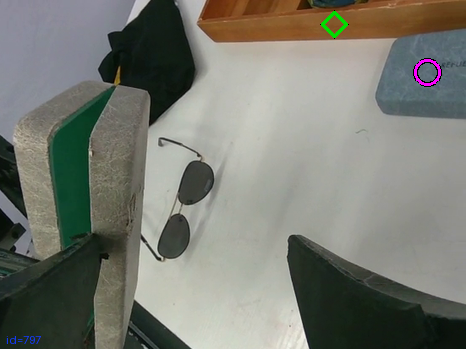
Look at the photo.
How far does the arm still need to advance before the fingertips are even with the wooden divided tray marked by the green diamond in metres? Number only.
0.296
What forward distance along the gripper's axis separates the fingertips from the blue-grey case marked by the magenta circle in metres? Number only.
0.182
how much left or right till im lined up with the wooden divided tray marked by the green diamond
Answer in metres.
right 0.151
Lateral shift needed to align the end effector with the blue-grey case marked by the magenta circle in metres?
right 0.199
